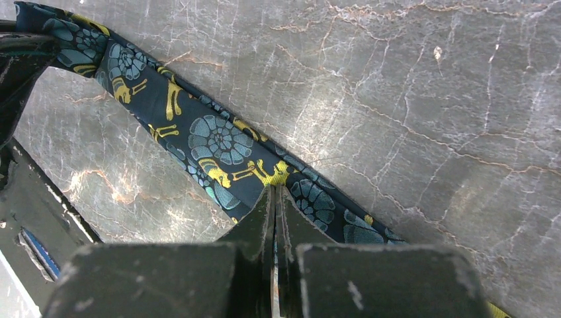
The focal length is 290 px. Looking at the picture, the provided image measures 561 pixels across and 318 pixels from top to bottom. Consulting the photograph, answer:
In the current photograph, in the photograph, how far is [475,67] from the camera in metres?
0.115

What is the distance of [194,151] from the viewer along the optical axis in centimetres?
17.1

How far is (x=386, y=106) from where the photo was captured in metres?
0.131

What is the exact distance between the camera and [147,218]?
208 millimetres

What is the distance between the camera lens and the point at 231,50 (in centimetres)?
16.8

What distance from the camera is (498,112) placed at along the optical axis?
0.369 feet

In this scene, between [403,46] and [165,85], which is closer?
[403,46]

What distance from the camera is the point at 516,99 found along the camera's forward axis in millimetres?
110

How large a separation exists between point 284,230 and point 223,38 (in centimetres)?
12.9

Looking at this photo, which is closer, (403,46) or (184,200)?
(403,46)

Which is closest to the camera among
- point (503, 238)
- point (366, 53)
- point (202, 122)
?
point (503, 238)

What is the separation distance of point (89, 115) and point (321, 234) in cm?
23.3

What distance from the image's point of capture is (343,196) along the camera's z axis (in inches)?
5.53

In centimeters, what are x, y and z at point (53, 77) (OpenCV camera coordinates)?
(-20.4, -7.4, 25.7)

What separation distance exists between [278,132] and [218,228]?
2.83 inches

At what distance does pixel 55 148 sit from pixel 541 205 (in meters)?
0.343

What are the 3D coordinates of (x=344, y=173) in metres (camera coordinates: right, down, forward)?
(0.032, 0.007, 0.141)

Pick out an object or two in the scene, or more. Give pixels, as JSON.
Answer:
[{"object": "tie", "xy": [218, 142]}]
